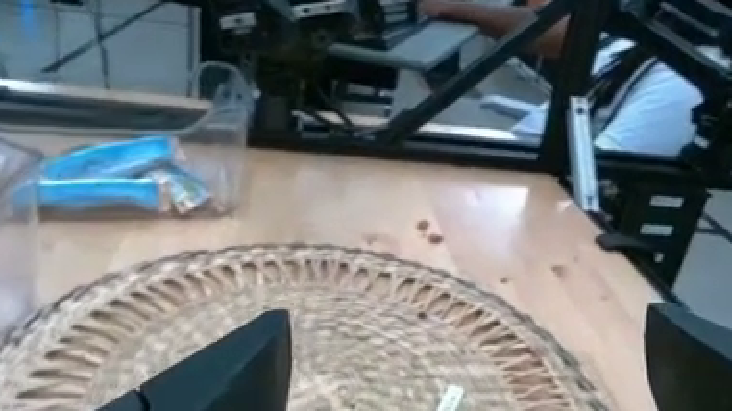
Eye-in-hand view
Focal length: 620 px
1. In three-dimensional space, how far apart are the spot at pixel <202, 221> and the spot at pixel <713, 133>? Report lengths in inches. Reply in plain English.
About 27.4 inches.
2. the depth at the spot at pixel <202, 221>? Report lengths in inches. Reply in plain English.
It's roughly 22.3 inches from the lens.
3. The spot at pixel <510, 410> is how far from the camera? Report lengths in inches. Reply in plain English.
Its depth is about 14.8 inches.
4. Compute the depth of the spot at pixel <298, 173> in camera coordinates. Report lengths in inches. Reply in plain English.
Estimated at 27.7 inches.
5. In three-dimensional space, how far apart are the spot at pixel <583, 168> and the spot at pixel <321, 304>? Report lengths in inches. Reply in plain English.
About 16.8 inches, straight-line.
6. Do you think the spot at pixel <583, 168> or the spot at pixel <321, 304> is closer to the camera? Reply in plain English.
Pretty sure it's the spot at pixel <321, 304>.
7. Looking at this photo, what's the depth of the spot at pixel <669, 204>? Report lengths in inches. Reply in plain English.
The depth is 33.7 inches.
